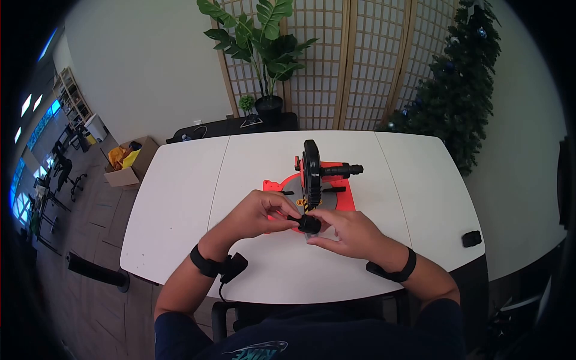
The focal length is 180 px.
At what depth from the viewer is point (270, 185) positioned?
0.520m

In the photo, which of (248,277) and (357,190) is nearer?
(248,277)

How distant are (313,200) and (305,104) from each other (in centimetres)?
107.7

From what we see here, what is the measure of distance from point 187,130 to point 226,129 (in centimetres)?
34.3

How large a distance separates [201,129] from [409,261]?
1434 millimetres

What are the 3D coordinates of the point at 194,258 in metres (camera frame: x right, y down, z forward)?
(-0.170, 0.132, 0.268)

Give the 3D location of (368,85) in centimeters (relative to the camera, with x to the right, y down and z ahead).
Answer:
(54.1, -68.8, 108.0)

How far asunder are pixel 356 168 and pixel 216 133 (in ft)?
3.825

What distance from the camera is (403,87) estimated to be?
107.1 cm

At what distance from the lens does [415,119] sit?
34.17 inches

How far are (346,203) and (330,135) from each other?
0.335 metres

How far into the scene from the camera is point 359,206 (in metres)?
0.500

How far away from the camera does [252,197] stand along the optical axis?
0.961 feet

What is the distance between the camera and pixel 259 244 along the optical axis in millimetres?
445

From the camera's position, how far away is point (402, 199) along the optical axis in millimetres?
521

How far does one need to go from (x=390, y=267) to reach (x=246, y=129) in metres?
1.216

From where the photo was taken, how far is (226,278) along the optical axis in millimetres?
310

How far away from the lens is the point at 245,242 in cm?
44.4

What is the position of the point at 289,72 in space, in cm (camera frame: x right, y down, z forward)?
(-1.3, -70.2, 102.1)
